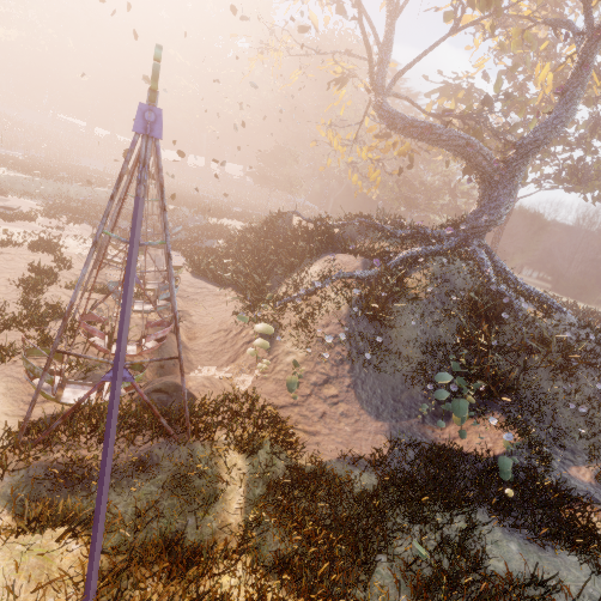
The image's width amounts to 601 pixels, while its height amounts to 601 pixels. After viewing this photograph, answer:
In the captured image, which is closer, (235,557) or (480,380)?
(235,557)

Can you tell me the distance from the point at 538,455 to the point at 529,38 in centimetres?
2158

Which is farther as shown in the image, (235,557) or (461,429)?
(461,429)

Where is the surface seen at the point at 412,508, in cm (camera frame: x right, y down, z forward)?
(252, 464, 830)

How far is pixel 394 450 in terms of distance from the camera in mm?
10485

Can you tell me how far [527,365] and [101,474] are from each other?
13.0 metres

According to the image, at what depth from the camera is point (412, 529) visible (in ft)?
25.3

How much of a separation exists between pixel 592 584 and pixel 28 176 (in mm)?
39041

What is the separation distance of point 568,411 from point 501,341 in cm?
307

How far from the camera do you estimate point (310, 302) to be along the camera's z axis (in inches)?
607

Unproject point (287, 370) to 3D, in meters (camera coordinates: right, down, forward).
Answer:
(-0.37, 2.32, 12.55)

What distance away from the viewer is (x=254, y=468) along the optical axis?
7.95 m

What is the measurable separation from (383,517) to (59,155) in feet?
188

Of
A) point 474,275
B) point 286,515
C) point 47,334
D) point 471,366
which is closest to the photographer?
point 286,515

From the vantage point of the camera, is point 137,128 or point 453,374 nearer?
point 137,128

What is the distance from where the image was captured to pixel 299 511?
7273mm

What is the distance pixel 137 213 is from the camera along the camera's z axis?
232 inches

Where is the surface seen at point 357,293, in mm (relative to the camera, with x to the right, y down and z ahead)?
(2229, -233, 14612)

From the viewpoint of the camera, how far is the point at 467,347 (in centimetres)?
1399

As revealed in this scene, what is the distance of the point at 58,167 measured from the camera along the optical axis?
4176cm

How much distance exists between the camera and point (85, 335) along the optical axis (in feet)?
35.7

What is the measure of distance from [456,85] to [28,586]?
4569cm

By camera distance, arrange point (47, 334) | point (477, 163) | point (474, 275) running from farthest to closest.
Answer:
point (477, 163), point (474, 275), point (47, 334)
